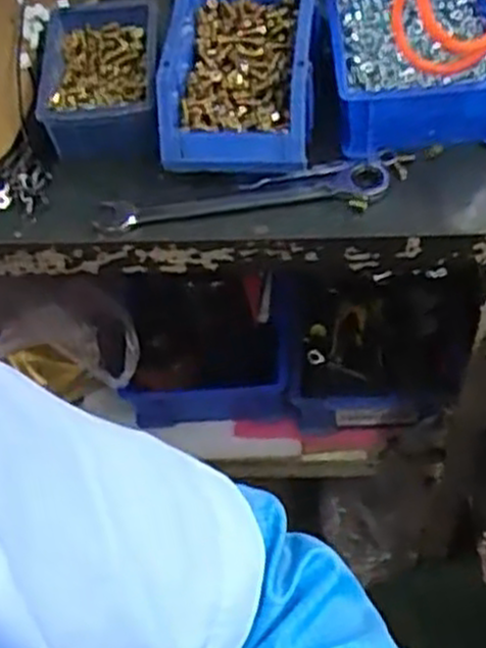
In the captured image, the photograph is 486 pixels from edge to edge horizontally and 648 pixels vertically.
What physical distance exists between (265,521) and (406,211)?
0.350 meters

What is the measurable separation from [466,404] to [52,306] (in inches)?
17.44

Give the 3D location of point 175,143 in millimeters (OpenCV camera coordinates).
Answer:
(-51, -139, 656)

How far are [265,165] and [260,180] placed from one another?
0.043 ft

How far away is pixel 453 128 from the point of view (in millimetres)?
652

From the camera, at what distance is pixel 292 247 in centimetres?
63.0

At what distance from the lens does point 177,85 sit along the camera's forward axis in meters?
0.677

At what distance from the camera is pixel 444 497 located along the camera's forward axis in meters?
1.142

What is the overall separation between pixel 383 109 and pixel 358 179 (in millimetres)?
55

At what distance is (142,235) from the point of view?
65.0 centimetres

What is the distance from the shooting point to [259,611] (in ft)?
1.059

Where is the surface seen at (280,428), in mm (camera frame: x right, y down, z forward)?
(47, 129, 981)

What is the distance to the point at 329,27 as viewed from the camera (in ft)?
2.431

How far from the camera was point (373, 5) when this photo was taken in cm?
74.5

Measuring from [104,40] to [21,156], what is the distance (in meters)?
0.132

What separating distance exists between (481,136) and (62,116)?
33.6cm

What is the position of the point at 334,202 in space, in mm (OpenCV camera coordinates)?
(74, -95, 650)

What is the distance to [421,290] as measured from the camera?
1.028 meters
